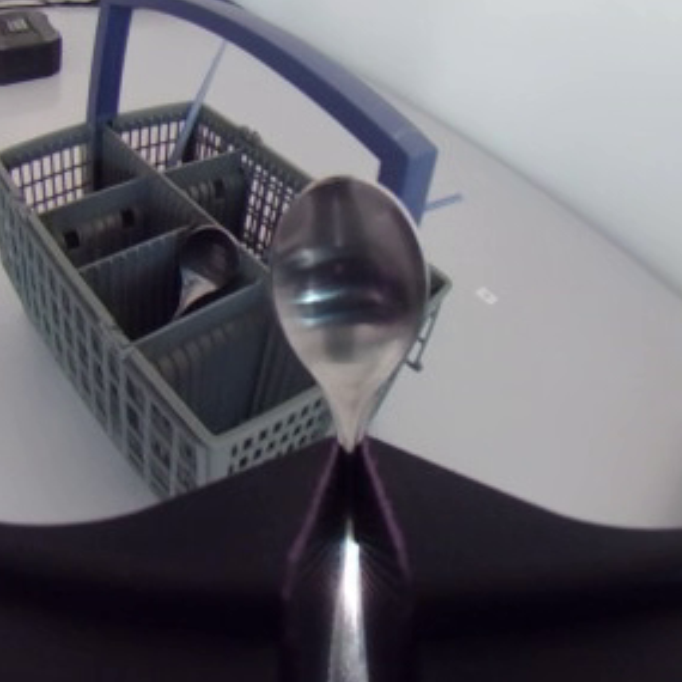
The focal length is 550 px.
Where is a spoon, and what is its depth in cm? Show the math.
Location: (348, 264)
Edges: (287, 339), (426, 270)
Span in pixels = √((426 - 287)² + (339 - 270)²) = 155 px
True span ≈ 2.9 cm
Depth = focal length × true span / span in pixels = 550 × 2.9 / 155 = 10.3 cm
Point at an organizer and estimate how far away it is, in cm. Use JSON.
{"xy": [195, 384], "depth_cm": 23.3}
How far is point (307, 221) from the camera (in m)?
0.098
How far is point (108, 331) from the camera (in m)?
0.189
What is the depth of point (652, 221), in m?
0.595
